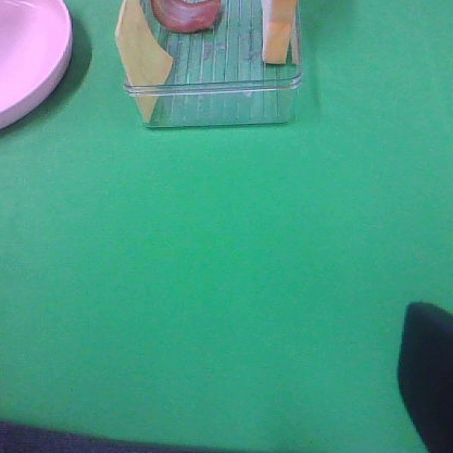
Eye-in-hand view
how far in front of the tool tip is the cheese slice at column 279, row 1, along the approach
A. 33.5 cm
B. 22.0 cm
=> A.
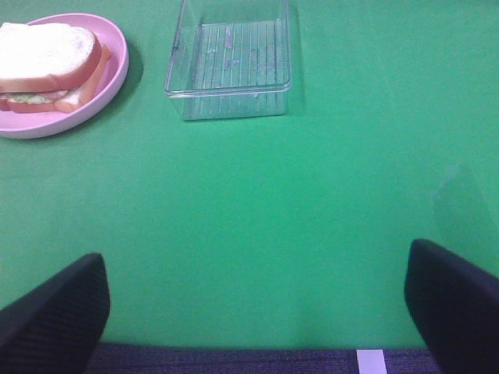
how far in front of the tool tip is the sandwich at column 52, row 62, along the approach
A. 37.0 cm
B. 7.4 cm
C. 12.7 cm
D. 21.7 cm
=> A.
